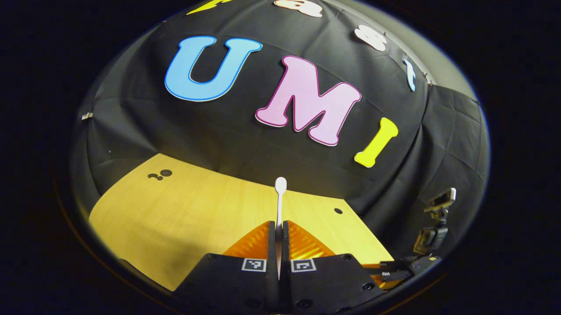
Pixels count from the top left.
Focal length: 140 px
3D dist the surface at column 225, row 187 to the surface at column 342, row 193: 61.7 centimetres
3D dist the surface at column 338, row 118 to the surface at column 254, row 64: 39.2 centimetres
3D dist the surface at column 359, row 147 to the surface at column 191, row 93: 74.0 centimetres
